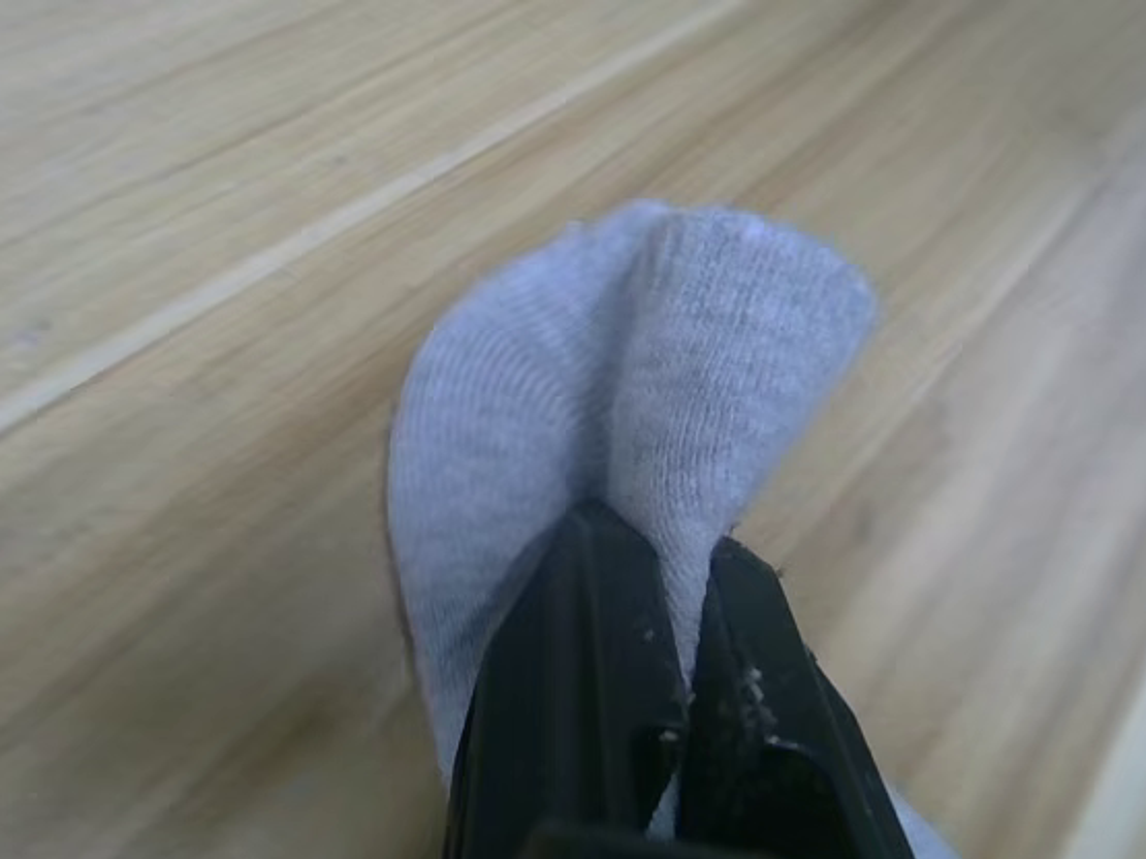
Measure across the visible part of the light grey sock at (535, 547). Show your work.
Physical size ≈ 7.1 cm
Edges: (433, 742), (713, 208)
Size in pixels = √((713 − 433)² + (742 − 208)²) = 603 px
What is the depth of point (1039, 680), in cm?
12.9
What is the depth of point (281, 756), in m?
0.10
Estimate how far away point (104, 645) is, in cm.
10.0
